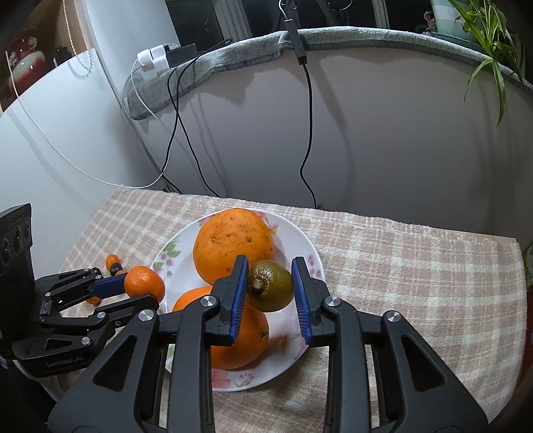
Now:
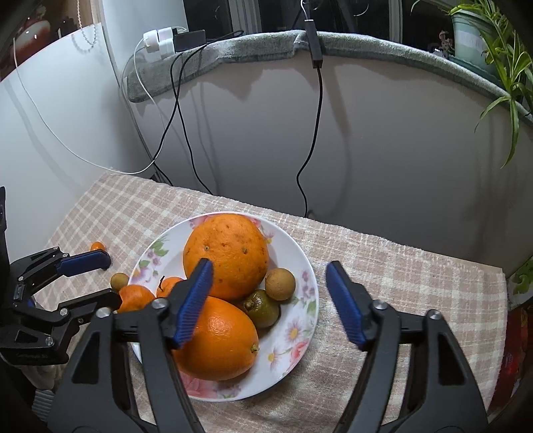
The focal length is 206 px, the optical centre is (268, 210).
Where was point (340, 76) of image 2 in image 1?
[326, 69]
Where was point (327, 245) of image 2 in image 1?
[333, 231]
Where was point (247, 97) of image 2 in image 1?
[243, 102]
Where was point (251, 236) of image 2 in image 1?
[255, 226]
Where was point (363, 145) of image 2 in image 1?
[360, 132]
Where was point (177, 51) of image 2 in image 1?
[171, 66]
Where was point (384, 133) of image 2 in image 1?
[379, 118]
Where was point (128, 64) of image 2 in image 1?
[127, 84]
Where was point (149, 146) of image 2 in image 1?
[156, 160]
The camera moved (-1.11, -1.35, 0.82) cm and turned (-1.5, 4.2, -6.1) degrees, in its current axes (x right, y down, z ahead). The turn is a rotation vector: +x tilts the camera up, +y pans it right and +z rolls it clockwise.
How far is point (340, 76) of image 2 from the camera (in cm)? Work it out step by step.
Match in image 1: (326, 69)
Lens distortion: too large to triangulate
Estimated depth ≈ 21.8 cm
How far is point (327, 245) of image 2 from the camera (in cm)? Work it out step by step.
Match in image 1: (333, 231)
Lens distortion: small
Corrected for the turn = (333, 231) rotated by (1.5, -4.2, 6.1) degrees = (314, 231)
Parallax in y = 231 - 245 = -14 px
Pixels from centre = 231 - 210 = 21 px
Depth = (focal length · move down - pixels from centre · move ahead) / parallax = (206 · (-1.35) - 21 · 0.82) / (-14) = (-278.1 - 17.22) / (-14) = -295.32 / (-14) = 21.1 cm
